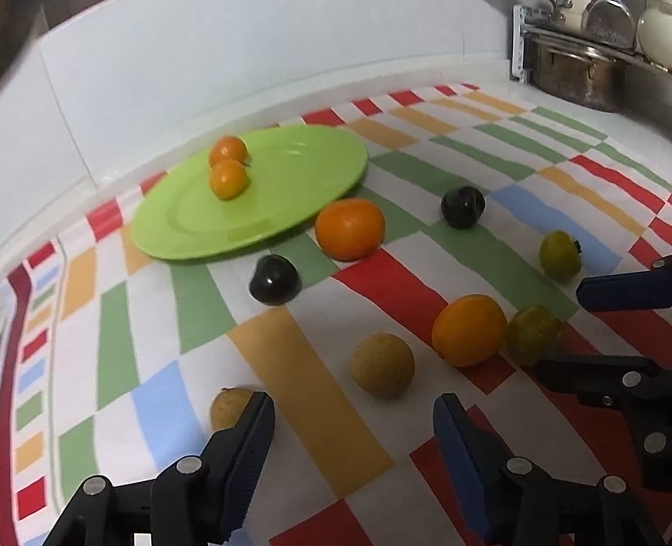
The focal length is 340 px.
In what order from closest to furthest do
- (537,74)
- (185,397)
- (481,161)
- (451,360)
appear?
(451,360) → (185,397) → (481,161) → (537,74)

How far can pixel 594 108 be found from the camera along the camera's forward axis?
0.43 meters

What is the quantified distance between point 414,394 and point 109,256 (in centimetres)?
29.8

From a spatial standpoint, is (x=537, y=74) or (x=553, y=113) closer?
(x=553, y=113)

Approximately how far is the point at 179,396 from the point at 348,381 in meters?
0.09

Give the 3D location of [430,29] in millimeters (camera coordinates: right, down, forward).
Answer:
(141, -390, 428)

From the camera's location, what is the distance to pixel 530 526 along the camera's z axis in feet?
0.15

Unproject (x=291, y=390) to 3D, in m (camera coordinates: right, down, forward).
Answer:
(-0.021, 0.054, 0.152)

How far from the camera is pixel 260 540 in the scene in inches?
4.05

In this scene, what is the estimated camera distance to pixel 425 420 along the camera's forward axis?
0.13 metres

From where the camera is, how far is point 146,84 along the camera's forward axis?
0.29 metres

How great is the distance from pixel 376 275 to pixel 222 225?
0.13m

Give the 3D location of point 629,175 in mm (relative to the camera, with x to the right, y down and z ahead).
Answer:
(306, -117, 254)

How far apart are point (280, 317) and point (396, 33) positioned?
0.45 metres

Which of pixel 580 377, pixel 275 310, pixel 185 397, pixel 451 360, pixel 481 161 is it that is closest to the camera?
pixel 580 377

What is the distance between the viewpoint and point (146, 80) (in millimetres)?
291

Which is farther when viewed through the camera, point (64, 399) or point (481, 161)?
point (481, 161)

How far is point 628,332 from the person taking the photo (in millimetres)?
138

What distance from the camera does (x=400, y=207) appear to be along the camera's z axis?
24.4 cm

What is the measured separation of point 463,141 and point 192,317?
0.30 metres

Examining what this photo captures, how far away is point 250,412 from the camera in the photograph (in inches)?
3.87

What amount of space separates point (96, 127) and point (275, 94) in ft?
0.71

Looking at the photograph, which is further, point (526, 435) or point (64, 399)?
point (64, 399)
